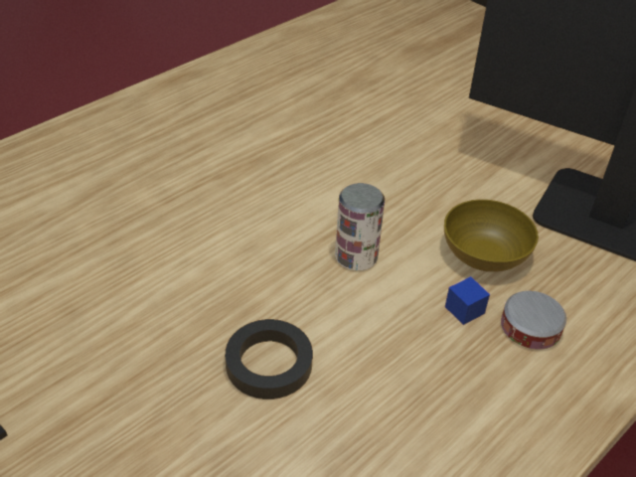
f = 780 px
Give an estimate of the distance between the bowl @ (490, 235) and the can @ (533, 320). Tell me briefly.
They're about 21 centimetres apart.

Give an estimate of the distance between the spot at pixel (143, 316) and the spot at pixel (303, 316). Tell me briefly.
They're about 22 centimetres apart.

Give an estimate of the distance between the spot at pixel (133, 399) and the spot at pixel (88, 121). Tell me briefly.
They're about 64 centimetres apart.

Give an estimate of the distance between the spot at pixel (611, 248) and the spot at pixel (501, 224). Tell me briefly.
They're about 17 centimetres apart.

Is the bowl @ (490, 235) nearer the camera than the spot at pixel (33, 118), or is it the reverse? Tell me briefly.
That would be the bowl @ (490, 235).

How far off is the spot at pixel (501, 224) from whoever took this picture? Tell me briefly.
It's roughly 123 centimetres from the lens.

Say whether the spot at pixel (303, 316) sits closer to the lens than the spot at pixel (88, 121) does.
Yes

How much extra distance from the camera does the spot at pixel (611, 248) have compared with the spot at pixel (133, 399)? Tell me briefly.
By about 23 centimetres.

